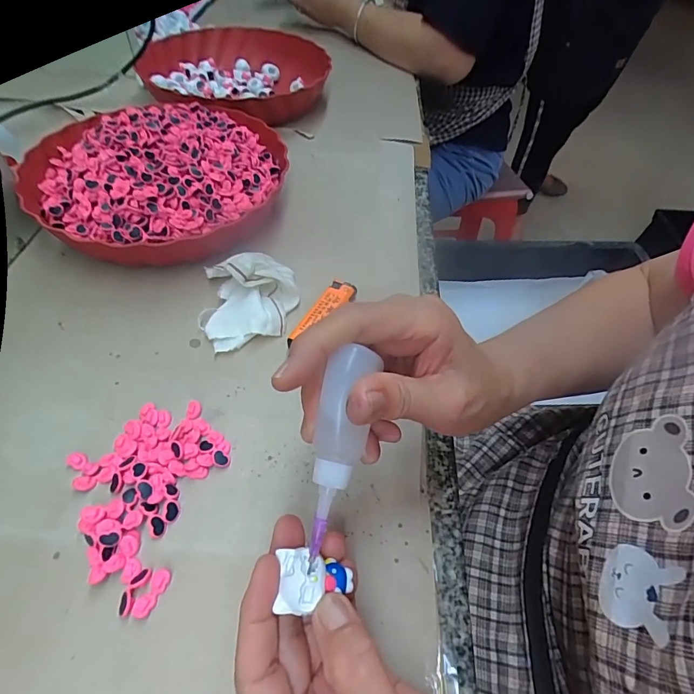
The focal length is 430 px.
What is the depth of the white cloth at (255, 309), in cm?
35.0
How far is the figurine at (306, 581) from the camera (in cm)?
18.8
